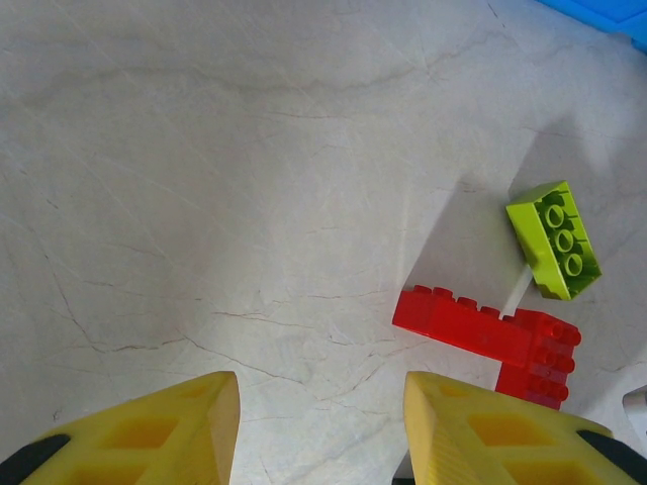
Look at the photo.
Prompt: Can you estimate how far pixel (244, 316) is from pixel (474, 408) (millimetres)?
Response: 128

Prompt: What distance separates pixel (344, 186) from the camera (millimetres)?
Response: 202

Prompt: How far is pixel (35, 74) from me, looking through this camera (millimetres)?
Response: 155

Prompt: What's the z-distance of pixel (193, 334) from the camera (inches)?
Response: 6.9

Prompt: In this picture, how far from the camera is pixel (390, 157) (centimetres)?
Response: 21.3

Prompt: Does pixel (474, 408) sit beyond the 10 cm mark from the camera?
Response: no

